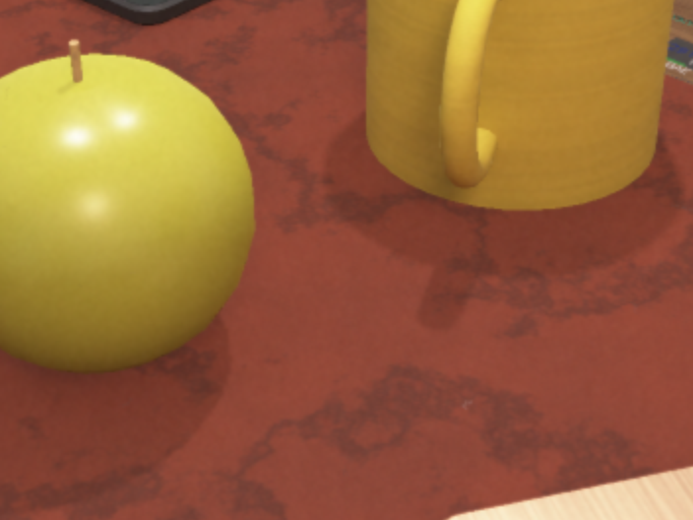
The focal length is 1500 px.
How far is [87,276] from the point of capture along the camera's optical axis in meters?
0.34

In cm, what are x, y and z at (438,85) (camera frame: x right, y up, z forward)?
(2.6, 5.0, 43.2)

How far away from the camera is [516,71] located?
421 millimetres

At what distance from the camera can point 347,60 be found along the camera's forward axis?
0.52 meters

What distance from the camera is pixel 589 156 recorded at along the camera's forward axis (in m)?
0.44

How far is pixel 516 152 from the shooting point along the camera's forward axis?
43.7cm

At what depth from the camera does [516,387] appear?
0.38 m

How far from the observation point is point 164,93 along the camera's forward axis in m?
0.36

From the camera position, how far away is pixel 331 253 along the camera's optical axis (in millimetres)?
430

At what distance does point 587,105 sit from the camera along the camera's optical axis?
431 millimetres
